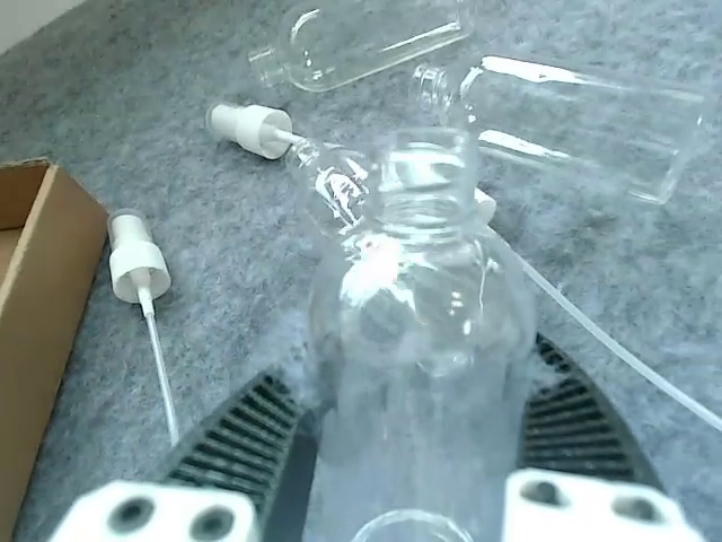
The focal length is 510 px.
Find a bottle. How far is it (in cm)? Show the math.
Location: (584, 123)
Endpoints: (415, 70), (689, 150)
Size in pixels = sqrt((689 - 415)^2 + (150 - 70)^2) = 285 px
Actual size: about 12.9 cm
Distance = focal length * actual size / size in pixels = 510 * 12.9 / 285 = 23.1 cm
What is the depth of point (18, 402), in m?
0.194
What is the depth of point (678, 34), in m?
0.236
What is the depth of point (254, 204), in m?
0.242
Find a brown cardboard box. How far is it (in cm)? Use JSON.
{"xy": [51, 220], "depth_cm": 21.4}
